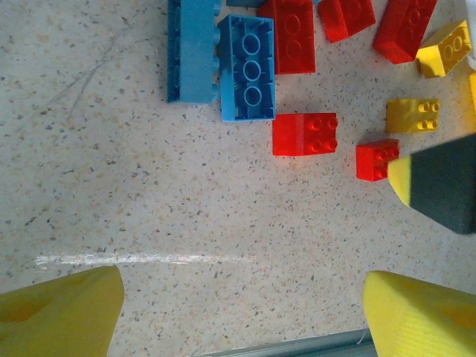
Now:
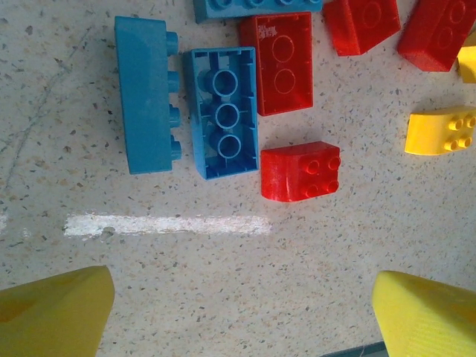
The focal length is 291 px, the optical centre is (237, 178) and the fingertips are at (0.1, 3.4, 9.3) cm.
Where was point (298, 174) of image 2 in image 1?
[304, 130]
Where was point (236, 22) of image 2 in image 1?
[255, 8]
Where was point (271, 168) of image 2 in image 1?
[281, 127]
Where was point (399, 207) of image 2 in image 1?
[385, 183]
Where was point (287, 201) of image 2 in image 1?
[295, 155]
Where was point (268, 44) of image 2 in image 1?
[282, 20]
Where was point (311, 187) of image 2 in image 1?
[315, 141]
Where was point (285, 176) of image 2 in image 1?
[293, 132]
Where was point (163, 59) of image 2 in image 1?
[211, 17]
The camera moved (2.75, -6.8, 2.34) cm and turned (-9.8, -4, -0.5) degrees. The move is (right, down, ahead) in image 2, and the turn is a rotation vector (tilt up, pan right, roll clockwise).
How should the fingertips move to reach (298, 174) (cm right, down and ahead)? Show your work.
In image 1: (304, 130)
Lens distortion: small
Corrected for the turn = (304, 130) rotated by (9.8, 4, 0.5) degrees = (330, 76)
Disparity in y = 76 - 174 = -98 px
Pixels from centre = 76 - 178 = -102 px
Depth = (focal length * move down - pixels from centre * move ahead) / disparity = (291 * (-6.8) - (-102) * 2.34) / (-98) = (-1978.8 - (-238.68)) / (-98) = -1740.12 / (-98) = 17.8 cm
Right of the camera = (x - centre x) * depth / focal length = (298 - 237) * 17.8 / 291 = 3.7 cm
Down from the camera = (y - centre y) * depth / focal length = (174 - 178) * 17.8 / 291 = -0.2 cm
From the fingertips = (right, down, depth) - fingertips = (3.7, -0.2, 17.8) - (0.1, 3.4, 9.3) = (3.6, -3.6, 8.5) cm
Between the fingers? no
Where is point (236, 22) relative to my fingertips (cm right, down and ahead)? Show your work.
In image 1: (255, 8)
Lens distortion: small
Corrected for the turn = (255, 8) rotated by (9.8, 4, 0.5) degrees = (281, -68)
Disparity in y = -68 - 22 = -90 px
Pixels from centre = -68 - 178 = -246 px
Depth = (focal length * move down - pixels from centre * move ahead) / disparity = (291 * (-6.8) - (-246) * 2.34) / (-90) = (-1978.8 - (-575.64)) / (-90) = -1403.16 / (-90) = 15.6 cm
Right of the camera = (x - centre x) * depth / focal length = (236 - 237) * 15.6 / 291 = -0.1 cm
Down from the camera = (y - centre y) * depth / focal length = (22 - 178) * 15.6 / 291 = -8.4 cm
From the fingertips = (right, down, depth) - fingertips = (-0.1, -8.4, 15.6) - (0.1, 3.4, 9.3) = (-0.2, -11.8, 6.3) cm
Between the fingers? no
